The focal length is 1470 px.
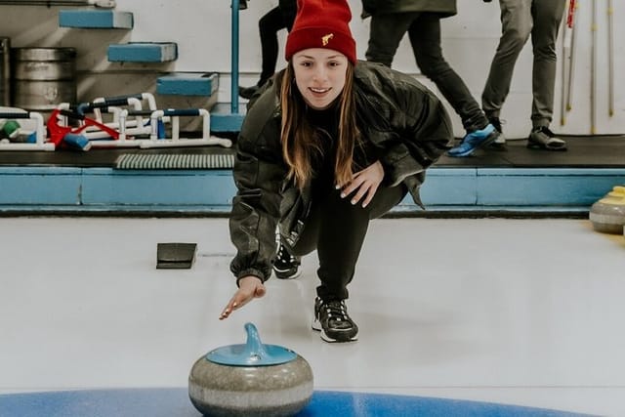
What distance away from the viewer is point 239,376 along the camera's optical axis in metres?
3.04

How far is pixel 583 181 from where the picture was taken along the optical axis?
22.9 ft

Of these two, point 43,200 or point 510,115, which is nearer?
point 43,200

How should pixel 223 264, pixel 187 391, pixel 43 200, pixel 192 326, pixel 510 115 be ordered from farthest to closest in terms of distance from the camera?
pixel 510 115 → pixel 43 200 → pixel 223 264 → pixel 192 326 → pixel 187 391

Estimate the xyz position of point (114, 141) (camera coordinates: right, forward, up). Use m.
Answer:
(-1.06, 7.83, 0.36)

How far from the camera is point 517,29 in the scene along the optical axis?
767 centimetres

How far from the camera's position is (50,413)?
10.5 feet

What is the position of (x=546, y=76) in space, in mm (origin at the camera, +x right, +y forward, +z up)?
(1249, 7830, 704)

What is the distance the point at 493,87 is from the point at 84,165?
229 cm

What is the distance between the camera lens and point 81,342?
4.08 metres

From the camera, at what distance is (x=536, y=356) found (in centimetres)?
390

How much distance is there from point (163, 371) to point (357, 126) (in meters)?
0.84

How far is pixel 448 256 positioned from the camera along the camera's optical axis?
572 centimetres

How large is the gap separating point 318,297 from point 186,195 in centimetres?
272

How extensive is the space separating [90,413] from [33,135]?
4.95 meters

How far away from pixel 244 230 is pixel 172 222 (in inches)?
123

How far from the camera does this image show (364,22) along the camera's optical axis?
358 inches

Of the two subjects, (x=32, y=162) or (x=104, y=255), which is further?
(x=32, y=162)

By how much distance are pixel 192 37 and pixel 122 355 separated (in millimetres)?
5463

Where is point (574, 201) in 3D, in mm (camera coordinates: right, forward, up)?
(1250, 6994, 33)

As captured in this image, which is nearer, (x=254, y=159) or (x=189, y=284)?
(x=254, y=159)

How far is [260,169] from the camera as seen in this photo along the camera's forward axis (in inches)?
149

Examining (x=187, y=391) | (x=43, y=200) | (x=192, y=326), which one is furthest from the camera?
(x=43, y=200)
